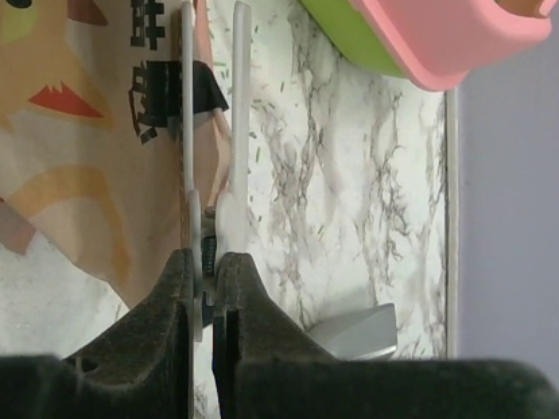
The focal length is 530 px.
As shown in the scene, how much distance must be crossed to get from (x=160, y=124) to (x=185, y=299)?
80 mm

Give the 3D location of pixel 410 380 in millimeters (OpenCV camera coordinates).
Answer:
(8, 11, 34)

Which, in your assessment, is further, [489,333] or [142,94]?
[489,333]

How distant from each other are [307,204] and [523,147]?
0.272 m

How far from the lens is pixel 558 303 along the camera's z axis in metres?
0.589

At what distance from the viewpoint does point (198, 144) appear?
17.1 centimetres

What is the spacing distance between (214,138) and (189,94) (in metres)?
0.019

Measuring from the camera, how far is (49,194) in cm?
20.6

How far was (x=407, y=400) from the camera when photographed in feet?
0.110

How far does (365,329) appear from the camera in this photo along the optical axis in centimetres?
48.4

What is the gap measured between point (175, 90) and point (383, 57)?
0.289 metres

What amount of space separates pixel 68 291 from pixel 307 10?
0.933ft

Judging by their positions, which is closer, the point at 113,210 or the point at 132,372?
the point at 132,372

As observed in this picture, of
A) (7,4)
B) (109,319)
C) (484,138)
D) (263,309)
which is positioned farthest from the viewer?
(484,138)

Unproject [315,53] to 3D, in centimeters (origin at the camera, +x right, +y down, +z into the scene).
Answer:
(3.1, -13.3, 45.2)

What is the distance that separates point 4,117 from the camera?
196 mm

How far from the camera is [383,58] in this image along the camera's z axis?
0.420 m

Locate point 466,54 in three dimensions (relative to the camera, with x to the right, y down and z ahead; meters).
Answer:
(0.136, -0.113, 0.392)

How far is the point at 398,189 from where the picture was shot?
553 mm

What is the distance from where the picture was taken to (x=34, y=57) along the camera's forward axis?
0.187 metres

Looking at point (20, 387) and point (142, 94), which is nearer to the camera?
point (20, 387)

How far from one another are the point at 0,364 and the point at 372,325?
0.479 meters

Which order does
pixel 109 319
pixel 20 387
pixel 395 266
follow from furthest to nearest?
pixel 395 266
pixel 109 319
pixel 20 387
